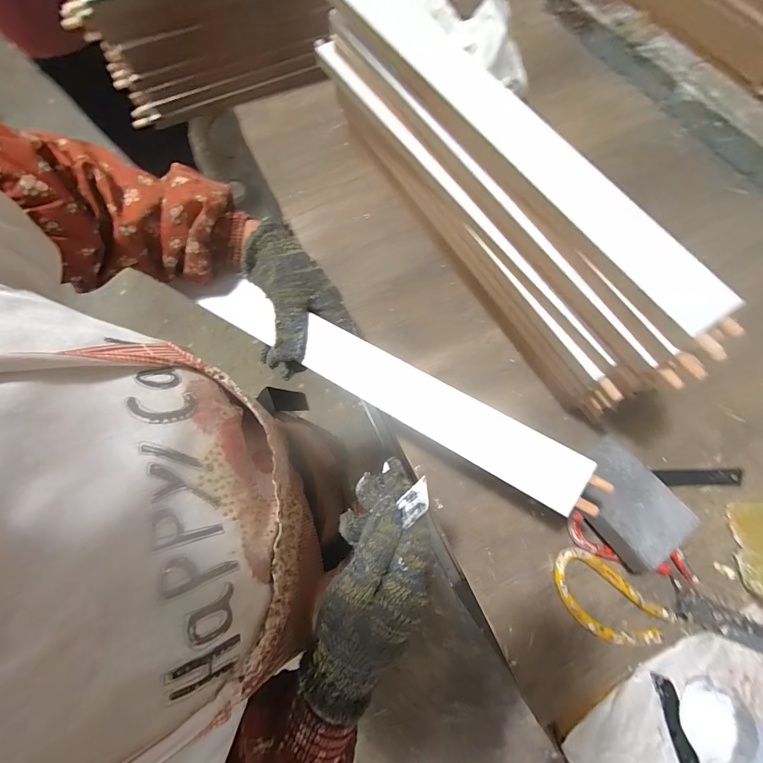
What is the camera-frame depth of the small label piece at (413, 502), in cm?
23.3
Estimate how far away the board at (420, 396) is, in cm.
31.4
